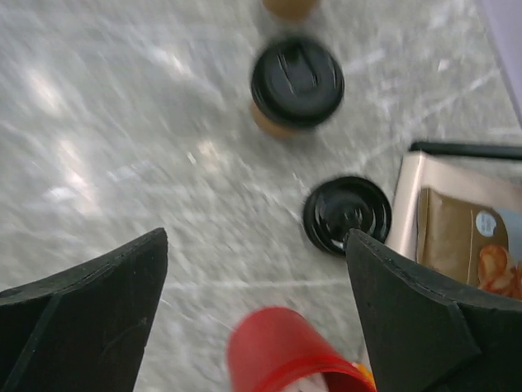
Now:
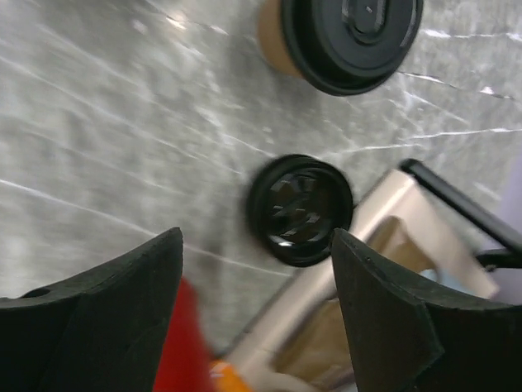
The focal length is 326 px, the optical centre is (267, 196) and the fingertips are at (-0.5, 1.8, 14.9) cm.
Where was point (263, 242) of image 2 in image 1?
[335, 253]
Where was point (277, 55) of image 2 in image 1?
[273, 130]
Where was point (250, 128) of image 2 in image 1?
[284, 182]
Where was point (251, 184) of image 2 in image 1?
[302, 218]
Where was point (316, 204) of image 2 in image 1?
[356, 207]
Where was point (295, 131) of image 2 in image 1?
[315, 168]
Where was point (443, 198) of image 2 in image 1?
[467, 154]
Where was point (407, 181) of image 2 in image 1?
[420, 158]
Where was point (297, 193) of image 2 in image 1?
[336, 207]
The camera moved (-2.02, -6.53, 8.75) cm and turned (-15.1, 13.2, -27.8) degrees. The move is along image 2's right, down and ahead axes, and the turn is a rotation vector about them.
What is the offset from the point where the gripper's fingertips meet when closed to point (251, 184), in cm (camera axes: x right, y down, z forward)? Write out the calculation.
Match in image 1: (302, 218)
Lens distortion: small
Corrected for the turn = (302, 218) rotated by (15.1, -13.2, 27.8) degrees = (235, 130)
Parallax in y = 130 − 184 = -54 px
Pixels from centre = 130 − 196 = -66 px
Depth = (focal length × move down − pixels from centre × move ahead) / parallax = (326 × (-6.53) − (-66) × 8.75) / (-54) = (-2128.78 − (-577.5)) / (-54) = -1551.28 / (-54) = 28.7 cm
Right of the camera = (x − centre x) × depth / focal length = (251 − 267) × 28.7 / 326 = -1.4 cm
Down from the camera = (y − centre y) × depth / focal length = (184 − 196) × 28.7 / 326 = -1.1 cm
Offset = (right, down, depth) − fingertips = (-1.4, -1.1, 28.7) − (-0.5, 1.8, 14.9) = (-0.9, -2.9, 13.8) cm
Between the fingers? no
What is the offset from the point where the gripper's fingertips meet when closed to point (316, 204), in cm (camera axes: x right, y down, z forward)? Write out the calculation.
Match in image 1: (356, 207)
Lens distortion: small
Corrected for the turn = (356, 207) rotated by (15.1, -13.2, 27.8) degrees = (287, 146)
Parallax in y = 146 − 204 = -58 px
Pixels from centre = 146 − 196 = -50 px
Depth = (focal length × move down − pixels from centre × move ahead) / parallax = (326 × (-6.53) − (-50) × 8.75) / (-58) = (-2128.78 − (-437.5)) / (-58) = -1691.28 / (-58) = 29.2 cm
Right of the camera = (x − centre x) × depth / focal length = (316 − 267) × 29.2 / 326 = 4.4 cm
Down from the camera = (y − centre y) × depth / focal length = (204 − 196) × 29.2 / 326 = 0.7 cm
Offset = (right, down, depth) − fingertips = (4.4, 0.7, 29.2) − (-0.5, 1.8, 14.9) = (4.9, -1.1, 14.3) cm
Between the fingers? no
